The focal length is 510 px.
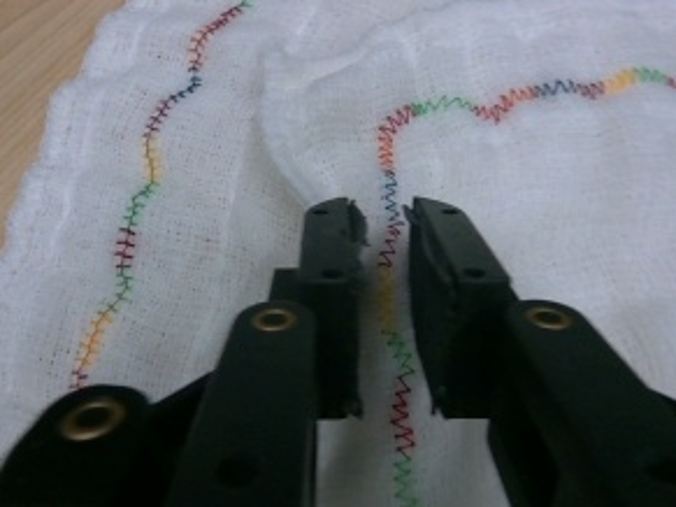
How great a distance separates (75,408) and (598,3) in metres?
0.15

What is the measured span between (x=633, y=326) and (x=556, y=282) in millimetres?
17

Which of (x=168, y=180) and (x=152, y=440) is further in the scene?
(x=168, y=180)

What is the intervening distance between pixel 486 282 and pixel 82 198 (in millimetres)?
86

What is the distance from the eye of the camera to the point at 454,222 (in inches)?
3.69

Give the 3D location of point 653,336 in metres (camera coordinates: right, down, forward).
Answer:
(0.063, 0.017, 0.099)

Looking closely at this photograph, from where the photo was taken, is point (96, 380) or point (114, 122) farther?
point (114, 122)

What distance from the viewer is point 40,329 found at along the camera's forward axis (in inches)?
3.87

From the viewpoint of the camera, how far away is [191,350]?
99mm

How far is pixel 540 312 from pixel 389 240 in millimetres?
37

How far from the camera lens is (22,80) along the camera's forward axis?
14.0 cm

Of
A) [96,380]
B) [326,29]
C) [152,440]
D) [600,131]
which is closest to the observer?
[152,440]

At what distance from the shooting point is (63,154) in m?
0.12

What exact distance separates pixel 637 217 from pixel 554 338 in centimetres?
5.6

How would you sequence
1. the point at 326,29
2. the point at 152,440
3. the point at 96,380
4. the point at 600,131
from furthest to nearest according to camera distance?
the point at 326,29
the point at 600,131
the point at 96,380
the point at 152,440

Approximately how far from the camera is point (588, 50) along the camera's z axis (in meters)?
0.13

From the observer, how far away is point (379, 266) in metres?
0.10

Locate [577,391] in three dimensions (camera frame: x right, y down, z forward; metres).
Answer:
(0.029, 0.017, 0.060)

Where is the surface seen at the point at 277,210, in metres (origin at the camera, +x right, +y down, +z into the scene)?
(-0.013, -0.009, 0.110)

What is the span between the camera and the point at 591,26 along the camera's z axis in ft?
0.43

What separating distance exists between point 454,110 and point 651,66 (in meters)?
0.06

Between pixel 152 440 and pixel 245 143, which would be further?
pixel 245 143

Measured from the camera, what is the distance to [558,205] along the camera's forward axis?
109 millimetres
